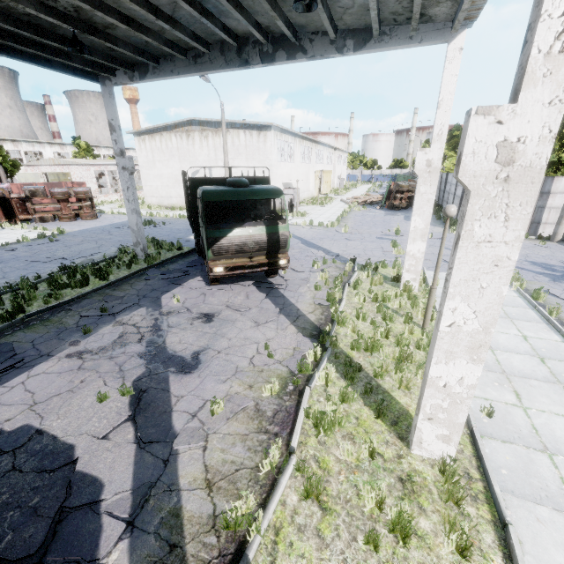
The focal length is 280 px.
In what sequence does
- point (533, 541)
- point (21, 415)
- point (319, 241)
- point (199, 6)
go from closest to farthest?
1. point (533, 541)
2. point (21, 415)
3. point (199, 6)
4. point (319, 241)

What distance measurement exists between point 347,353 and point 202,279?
23.2 ft

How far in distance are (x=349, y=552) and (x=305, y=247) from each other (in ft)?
46.7

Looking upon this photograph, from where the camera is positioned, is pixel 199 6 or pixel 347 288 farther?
pixel 347 288

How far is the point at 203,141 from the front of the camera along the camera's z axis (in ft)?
94.0

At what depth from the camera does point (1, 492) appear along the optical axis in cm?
407

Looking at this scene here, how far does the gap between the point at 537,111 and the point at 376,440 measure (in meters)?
4.66

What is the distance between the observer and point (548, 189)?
17484 mm

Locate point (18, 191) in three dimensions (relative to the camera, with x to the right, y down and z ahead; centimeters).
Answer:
(-2504, -857, 2675)

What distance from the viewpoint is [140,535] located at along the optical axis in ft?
11.8

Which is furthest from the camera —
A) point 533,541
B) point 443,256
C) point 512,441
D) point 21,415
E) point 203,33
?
point 443,256

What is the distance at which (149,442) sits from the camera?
478cm

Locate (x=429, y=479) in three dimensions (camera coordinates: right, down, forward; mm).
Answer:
(2196, 2943, 4195)

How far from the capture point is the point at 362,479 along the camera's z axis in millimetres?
4203

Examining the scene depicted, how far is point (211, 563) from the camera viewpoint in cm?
332

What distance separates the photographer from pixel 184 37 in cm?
887

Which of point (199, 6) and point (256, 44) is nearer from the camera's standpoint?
point (199, 6)

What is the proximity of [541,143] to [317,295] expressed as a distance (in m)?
7.77

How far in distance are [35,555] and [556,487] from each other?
6.98 m

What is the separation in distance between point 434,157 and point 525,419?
742 centimetres

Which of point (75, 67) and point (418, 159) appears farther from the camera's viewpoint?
point (75, 67)

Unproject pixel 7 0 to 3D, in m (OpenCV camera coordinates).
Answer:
(-6.39, -6.56, 6.57)

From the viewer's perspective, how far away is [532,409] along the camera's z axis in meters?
5.41
